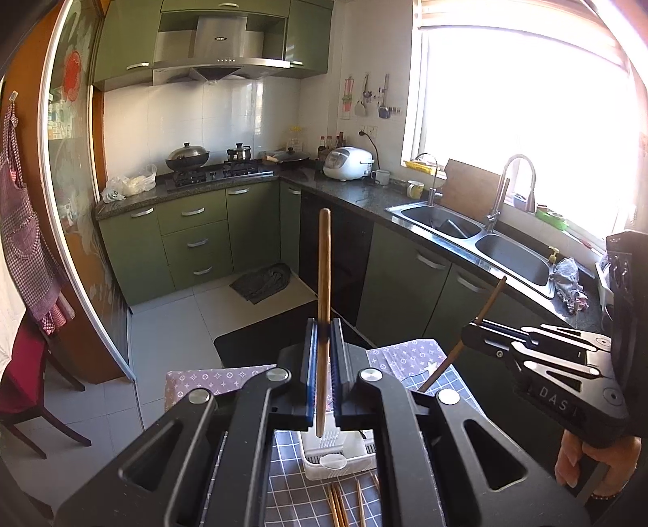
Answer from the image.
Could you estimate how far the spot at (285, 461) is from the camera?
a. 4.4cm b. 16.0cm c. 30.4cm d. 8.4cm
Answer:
c.
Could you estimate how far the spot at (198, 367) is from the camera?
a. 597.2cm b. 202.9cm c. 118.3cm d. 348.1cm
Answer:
c.
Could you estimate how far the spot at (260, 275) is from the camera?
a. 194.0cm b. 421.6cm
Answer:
a.
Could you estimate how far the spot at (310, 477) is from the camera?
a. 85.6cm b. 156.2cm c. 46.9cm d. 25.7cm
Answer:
d.
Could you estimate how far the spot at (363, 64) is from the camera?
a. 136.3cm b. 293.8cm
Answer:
a.
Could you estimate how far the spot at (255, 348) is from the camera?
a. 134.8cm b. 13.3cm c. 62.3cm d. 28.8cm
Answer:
a.
